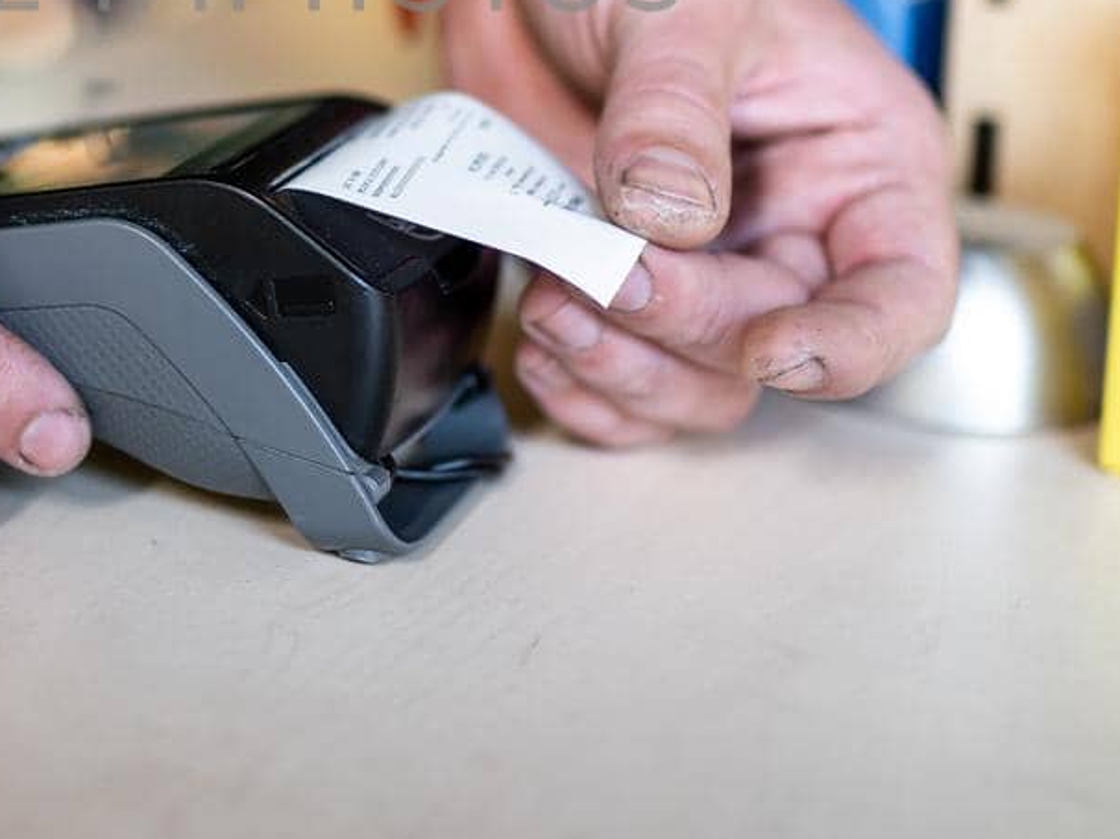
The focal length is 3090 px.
The paper receipt — depth?
Answer: 0.536 meters
